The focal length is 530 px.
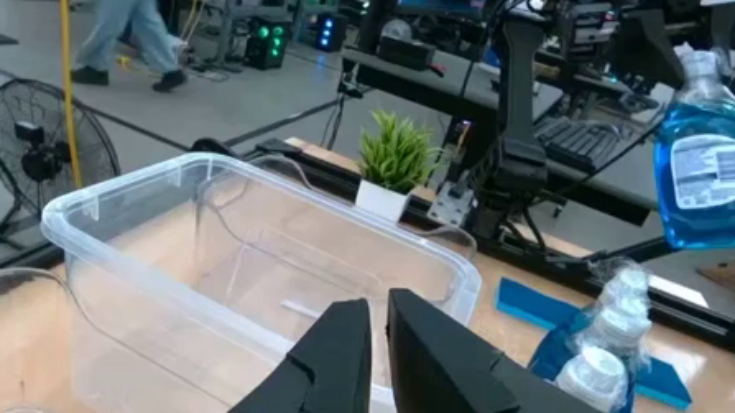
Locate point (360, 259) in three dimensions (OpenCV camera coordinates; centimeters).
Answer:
(-0.7, 4.3, 44.0)

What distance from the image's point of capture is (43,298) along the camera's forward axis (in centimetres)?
43.8

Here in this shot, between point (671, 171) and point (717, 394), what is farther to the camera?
point (717, 394)

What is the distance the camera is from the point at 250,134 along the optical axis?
3413mm

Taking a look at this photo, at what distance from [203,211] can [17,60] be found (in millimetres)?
3654

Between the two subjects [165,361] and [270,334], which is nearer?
[270,334]

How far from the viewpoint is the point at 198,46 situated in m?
4.591

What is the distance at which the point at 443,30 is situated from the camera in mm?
1389

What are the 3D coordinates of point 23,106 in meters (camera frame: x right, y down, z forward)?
(-1.171, -0.342, 1.715)

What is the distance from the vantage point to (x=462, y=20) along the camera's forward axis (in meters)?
1.501

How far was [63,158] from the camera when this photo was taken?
1.673 meters

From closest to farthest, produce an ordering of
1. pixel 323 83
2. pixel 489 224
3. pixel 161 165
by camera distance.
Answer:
pixel 161 165
pixel 489 224
pixel 323 83

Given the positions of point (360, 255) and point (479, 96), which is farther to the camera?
point (479, 96)

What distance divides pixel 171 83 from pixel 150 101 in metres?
0.341

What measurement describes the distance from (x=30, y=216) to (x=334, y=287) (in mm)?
1954

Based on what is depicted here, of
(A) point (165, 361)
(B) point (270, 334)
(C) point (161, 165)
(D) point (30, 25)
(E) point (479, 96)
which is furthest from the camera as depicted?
(D) point (30, 25)

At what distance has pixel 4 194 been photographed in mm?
2017

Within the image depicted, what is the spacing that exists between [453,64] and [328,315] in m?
1.351

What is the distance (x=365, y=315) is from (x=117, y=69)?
4.302 m

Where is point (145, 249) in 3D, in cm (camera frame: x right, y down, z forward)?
(-17.2, 3.3, 39.8)

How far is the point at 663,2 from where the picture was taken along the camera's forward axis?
50.9 cm

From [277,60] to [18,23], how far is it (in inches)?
84.24

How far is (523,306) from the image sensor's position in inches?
26.40
